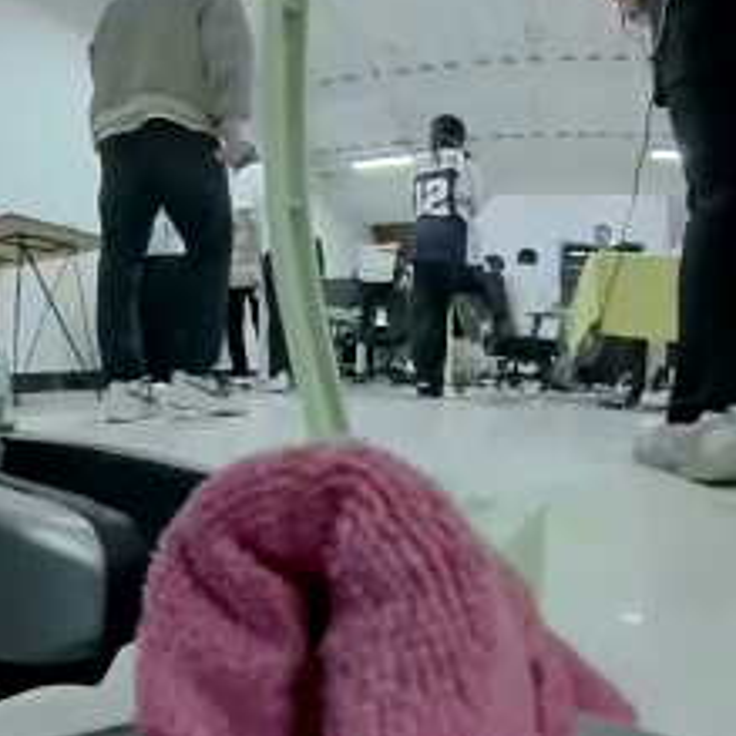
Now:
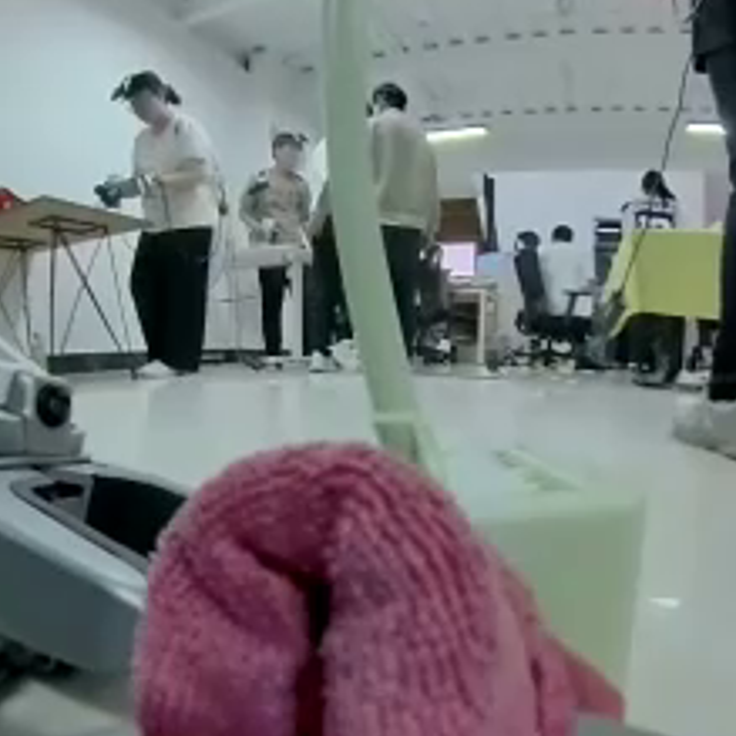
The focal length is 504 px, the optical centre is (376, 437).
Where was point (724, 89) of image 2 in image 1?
[681, 119]
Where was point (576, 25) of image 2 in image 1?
[544, 52]
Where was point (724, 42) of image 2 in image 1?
[681, 74]
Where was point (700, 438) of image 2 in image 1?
[660, 460]
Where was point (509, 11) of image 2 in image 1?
[478, 38]
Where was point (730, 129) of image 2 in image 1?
[687, 157]
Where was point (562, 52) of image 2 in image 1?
[530, 78]
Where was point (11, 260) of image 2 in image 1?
out of view
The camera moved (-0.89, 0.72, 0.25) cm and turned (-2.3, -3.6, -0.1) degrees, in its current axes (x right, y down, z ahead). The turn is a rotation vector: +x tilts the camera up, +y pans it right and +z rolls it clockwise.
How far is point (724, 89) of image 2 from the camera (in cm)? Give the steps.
In image 1: (681, 119)
Lens distortion: too large to triangulate
Depth by eye ≈ 64.8 cm
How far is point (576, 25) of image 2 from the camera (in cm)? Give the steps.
In image 1: (544, 52)
Lens distortion: too large to triangulate
Depth by eye ≈ 339.4 cm
